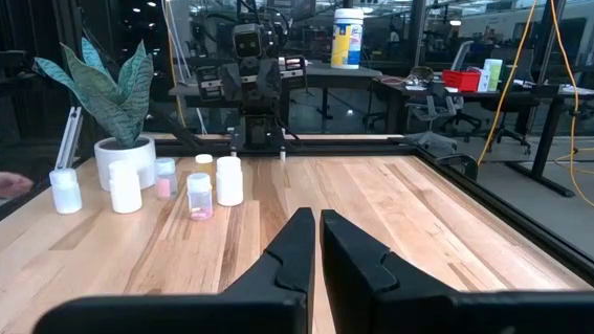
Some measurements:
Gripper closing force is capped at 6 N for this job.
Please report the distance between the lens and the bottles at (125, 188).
480 mm
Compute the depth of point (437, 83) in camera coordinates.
2440 mm
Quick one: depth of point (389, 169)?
706 mm
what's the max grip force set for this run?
6 N
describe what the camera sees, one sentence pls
A black gripper reaches over a table with small containers and a potted plant near the left side, with a robot arm at the far edge and desks and chairs behind.
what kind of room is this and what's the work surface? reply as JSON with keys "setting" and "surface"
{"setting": "indoor lab or office workspace", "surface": "light wooden tabletop"}
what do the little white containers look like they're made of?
Plastic, by the look of it
